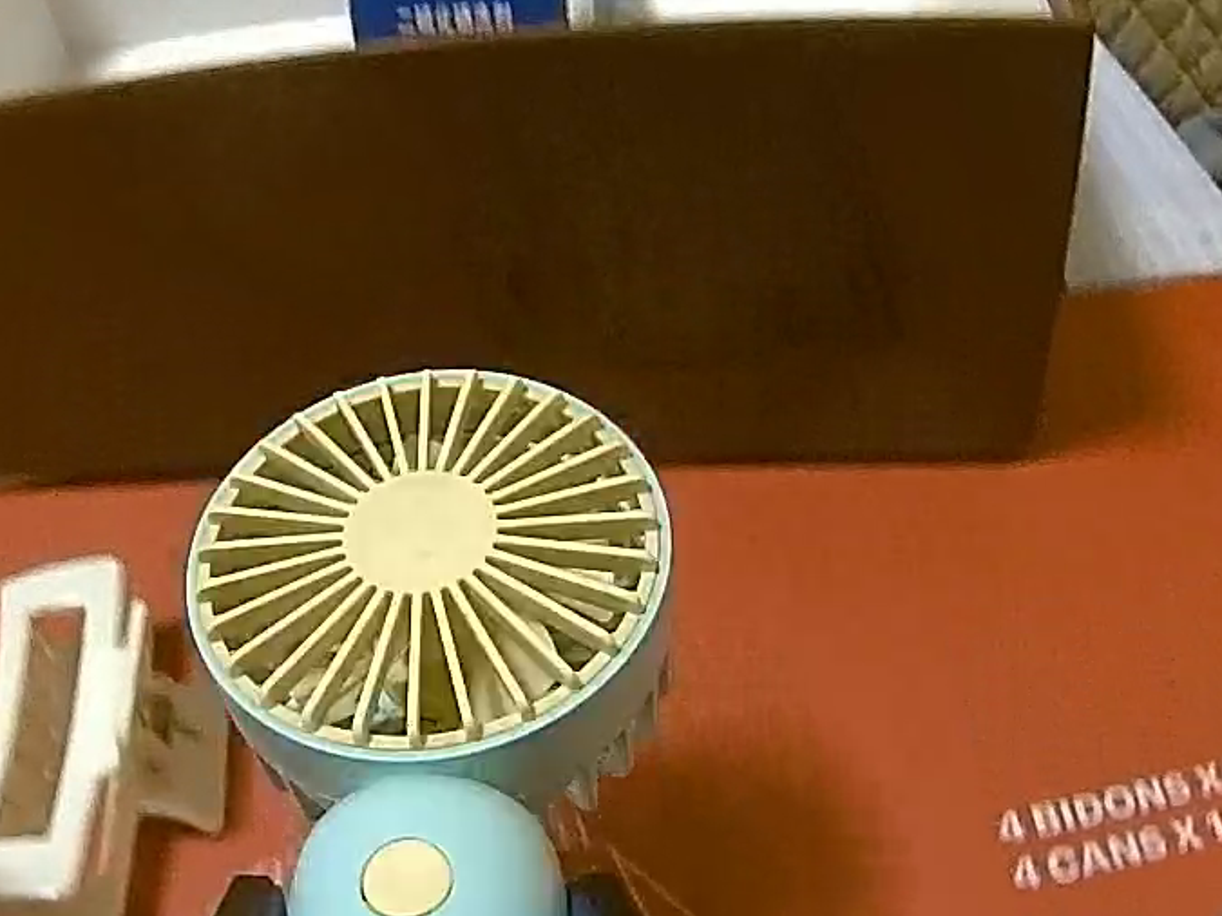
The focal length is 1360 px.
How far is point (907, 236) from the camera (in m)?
0.259
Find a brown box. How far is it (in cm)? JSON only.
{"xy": [60, 183], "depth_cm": 27.8}
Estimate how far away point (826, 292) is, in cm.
27.5
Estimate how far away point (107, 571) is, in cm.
30.4
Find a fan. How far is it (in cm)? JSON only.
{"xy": [431, 576], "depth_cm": 14.9}
